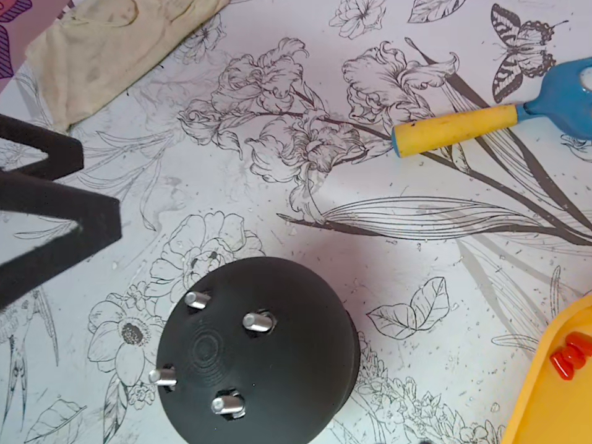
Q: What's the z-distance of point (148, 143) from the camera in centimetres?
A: 46.6cm
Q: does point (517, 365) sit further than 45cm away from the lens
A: nope
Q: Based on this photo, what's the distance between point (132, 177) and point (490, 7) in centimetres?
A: 37.4cm
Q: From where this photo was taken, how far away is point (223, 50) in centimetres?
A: 46.8cm
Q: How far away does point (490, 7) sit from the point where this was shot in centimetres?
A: 35.9cm
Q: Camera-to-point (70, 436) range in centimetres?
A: 39.9cm
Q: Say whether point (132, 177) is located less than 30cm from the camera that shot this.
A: nope
